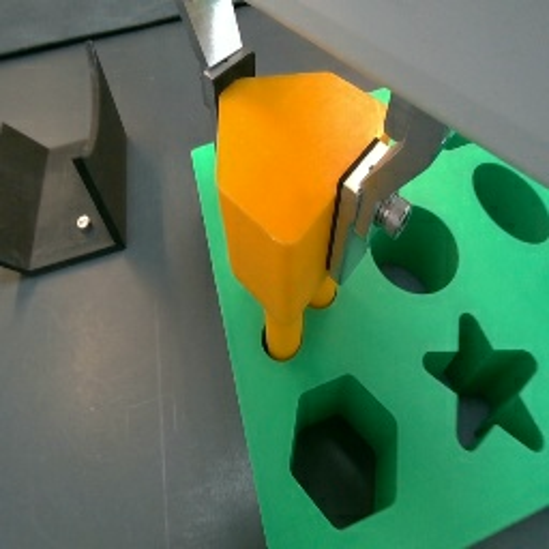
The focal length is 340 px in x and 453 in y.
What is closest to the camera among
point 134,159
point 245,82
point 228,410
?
point 245,82

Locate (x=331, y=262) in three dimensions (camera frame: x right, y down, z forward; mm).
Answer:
(25, -3, 131)

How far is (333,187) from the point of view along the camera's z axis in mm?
110

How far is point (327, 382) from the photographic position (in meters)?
0.170

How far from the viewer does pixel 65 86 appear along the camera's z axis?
1.287ft

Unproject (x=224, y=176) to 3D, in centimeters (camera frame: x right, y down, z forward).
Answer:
(-1.5, -2.5, 11.5)

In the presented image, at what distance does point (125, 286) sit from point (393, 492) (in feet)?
0.701

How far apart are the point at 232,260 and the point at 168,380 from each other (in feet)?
0.397

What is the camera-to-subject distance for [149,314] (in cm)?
25.0

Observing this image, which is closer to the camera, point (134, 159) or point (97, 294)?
point (97, 294)

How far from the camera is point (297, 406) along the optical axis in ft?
0.541

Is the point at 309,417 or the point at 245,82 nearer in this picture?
the point at 245,82

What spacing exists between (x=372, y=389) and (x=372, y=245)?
9.4cm

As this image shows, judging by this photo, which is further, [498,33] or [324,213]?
[324,213]

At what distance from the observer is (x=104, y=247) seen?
27.4cm

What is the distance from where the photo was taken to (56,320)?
0.825 feet

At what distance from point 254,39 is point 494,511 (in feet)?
1.377

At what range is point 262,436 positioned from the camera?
0.522 feet

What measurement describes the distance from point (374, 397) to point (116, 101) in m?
0.360

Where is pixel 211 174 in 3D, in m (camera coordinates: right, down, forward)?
(-0.041, -0.054, 0.241)

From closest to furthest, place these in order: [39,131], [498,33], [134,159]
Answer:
[498,33]
[134,159]
[39,131]

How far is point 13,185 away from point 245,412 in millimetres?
265

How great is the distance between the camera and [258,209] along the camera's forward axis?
108 mm
